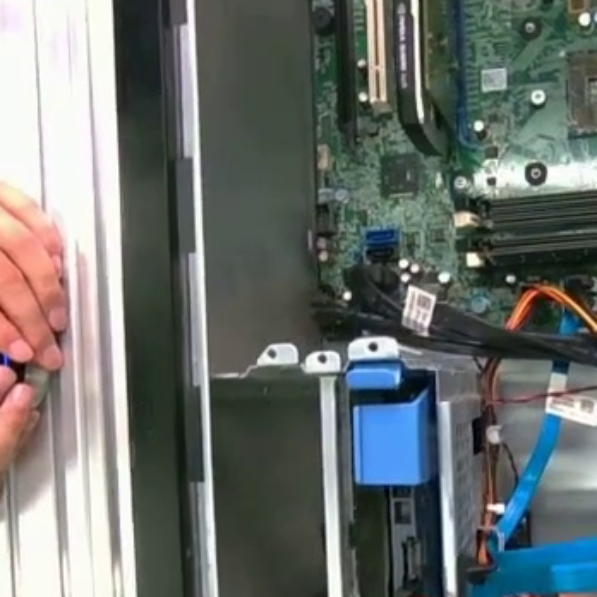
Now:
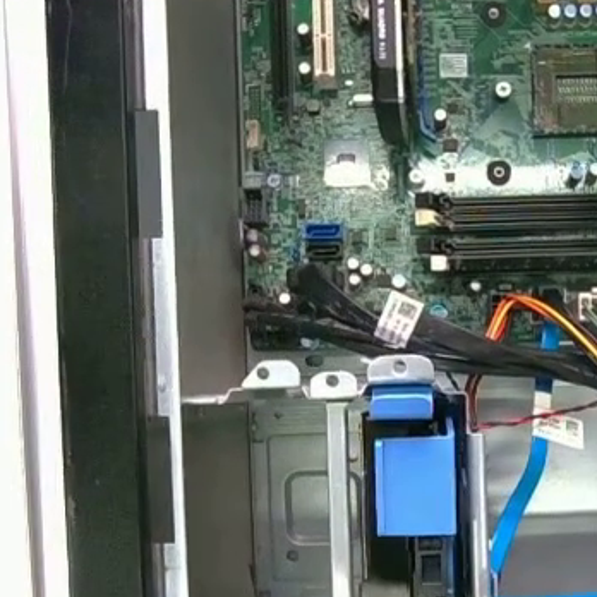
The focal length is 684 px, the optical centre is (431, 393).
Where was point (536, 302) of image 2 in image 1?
[555, 291]
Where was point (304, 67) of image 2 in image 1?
[363, 96]
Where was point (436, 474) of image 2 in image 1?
[402, 434]
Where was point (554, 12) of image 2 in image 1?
[585, 20]
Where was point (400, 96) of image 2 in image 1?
[421, 118]
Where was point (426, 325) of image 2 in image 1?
[442, 314]
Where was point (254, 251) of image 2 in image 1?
[323, 256]
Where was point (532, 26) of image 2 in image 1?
[566, 35]
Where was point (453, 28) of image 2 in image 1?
[494, 45]
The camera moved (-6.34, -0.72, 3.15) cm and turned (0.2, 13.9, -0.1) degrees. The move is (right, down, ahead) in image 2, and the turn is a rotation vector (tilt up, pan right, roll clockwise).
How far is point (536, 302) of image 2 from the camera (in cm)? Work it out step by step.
Match in image 1: (555, 291)
Lens distortion: small
Corrected for the turn = (555, 291) rotated by (-0.2, -13.9, 0.1) degrees = (388, 295)
Shift in x = 388 - 536 = -148 px
Pixels from centre = 388 - 431 = -43 px
Depth = (focal length * move right - pixels from centre * move ahead) / shift = (684 * (-6.34) - (-43) * 3.15) / (-148) = (-4336.56 - (-135.45)) / (-148) = -4201.11 / (-148) = 28.4 cm
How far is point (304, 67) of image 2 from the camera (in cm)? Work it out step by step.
Match in image 1: (363, 96)
Lens distortion: small
Corrected for the turn = (363, 96) rotated by (-0.2, -13.9, 0.1) degrees = (189, 82)
Shift in x = 189 - 304 = -115 px
Pixels from centre = 189 - 431 = -242 px
Depth = (focal length * move right - pixels from centre * move ahead) / shift = (684 * (-6.34) - (-242) * 3.15) / (-115) = (-4336.56 - (-762.3)) / (-115) = -3574.26 / (-115) = 31.1 cm
